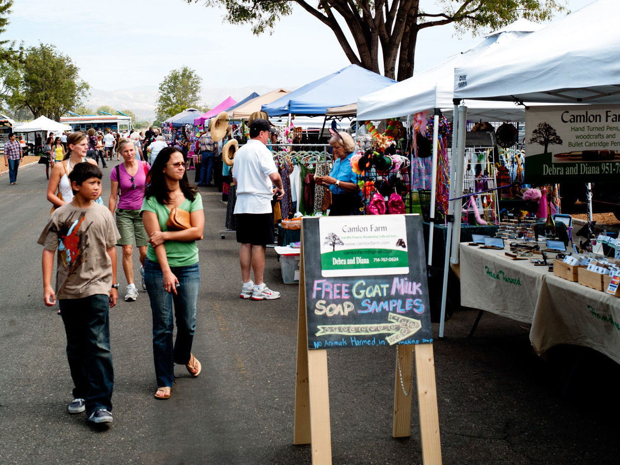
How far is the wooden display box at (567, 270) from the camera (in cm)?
428.5
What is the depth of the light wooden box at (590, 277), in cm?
400.8
